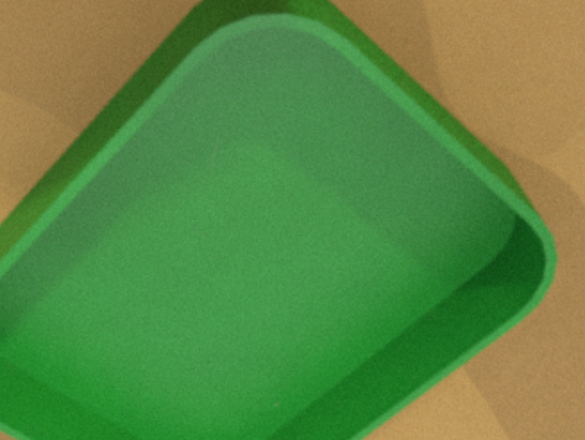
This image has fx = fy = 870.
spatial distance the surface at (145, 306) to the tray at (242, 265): 3.2 centimetres.
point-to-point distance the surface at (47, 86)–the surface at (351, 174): 8.4 centimetres.
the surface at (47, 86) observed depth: 22.0 centimetres.
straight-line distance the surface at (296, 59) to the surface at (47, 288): 9.9 centimetres.
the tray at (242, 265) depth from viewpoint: 25.3 centimetres.
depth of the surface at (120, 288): 25.3 centimetres.
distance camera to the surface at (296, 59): 22.1 centimetres.
